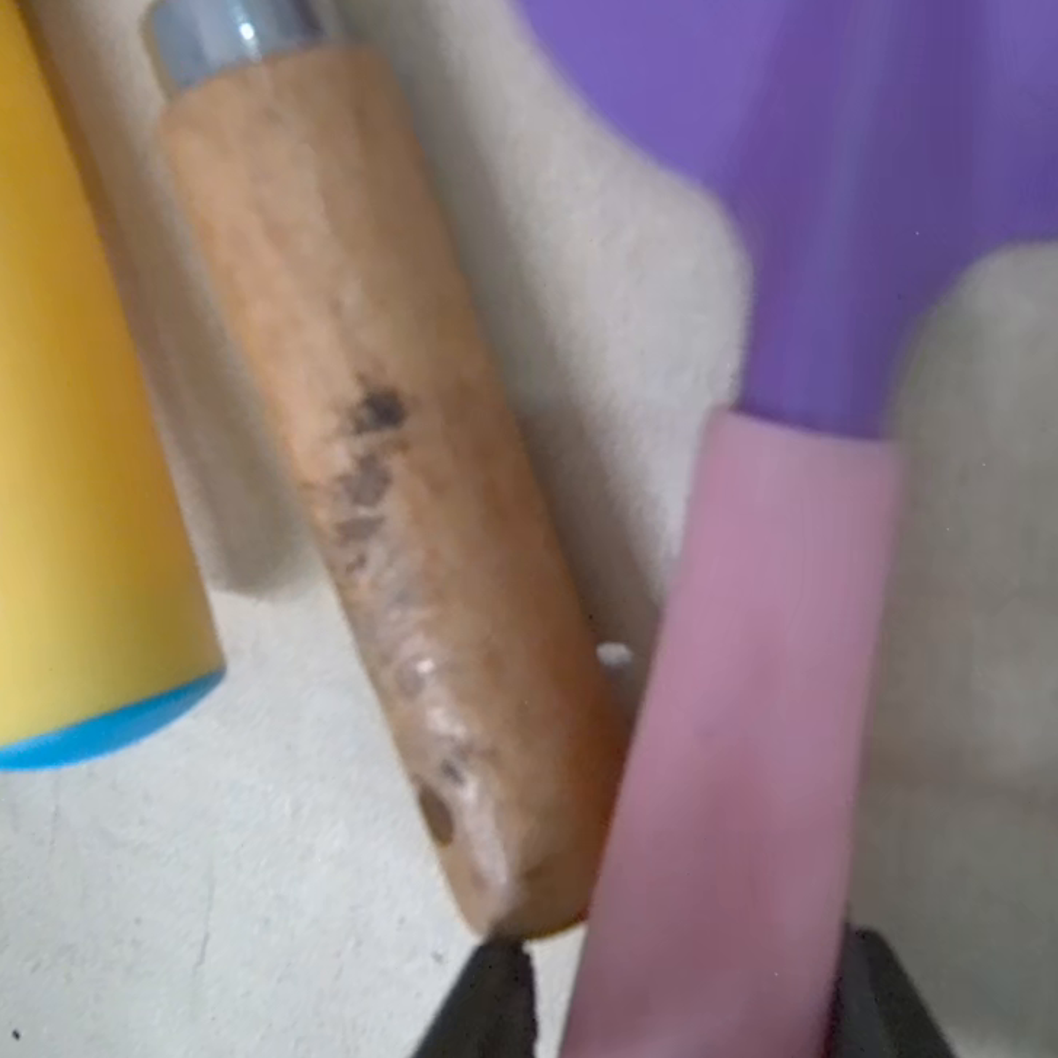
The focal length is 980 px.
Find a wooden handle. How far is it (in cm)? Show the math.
Location: (290, 144)
Edge pixels: (259, 63), (571, 922)
Size in the image = √((571 − 259)² + (922 − 63)²) = 914 px
Actual size ≈ 7.6 cm
Depth = focal length × actual size / size in the image = 980 × 7.6 / 914 = 8.1 cm
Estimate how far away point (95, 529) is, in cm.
9.9
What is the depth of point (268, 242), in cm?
8.6
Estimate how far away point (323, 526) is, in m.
0.090
